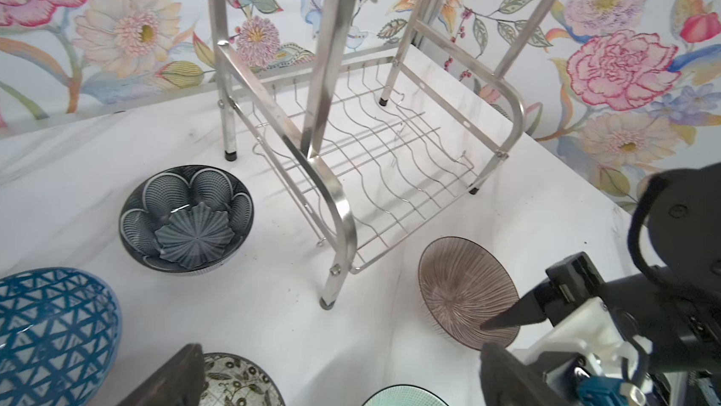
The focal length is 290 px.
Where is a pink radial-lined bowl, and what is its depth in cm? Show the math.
Pixel: (464, 286)
Edge pixels: (433, 317), (505, 271)
Span in the image = √((505 - 433)² + (317 - 271)²) = 85 px
Actual span ≈ 9.6 cm
Depth = focal length × actual span / span in the image = 290 × 9.6 / 85 = 32.8 cm
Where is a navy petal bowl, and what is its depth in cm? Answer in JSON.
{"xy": [186, 219], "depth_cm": 31.4}
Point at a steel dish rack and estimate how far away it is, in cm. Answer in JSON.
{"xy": [337, 197], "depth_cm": 21.1}
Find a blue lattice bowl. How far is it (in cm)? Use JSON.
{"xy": [19, 356], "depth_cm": 22.2}
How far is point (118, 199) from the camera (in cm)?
32.6
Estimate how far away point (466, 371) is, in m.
0.309
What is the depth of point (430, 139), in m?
0.526
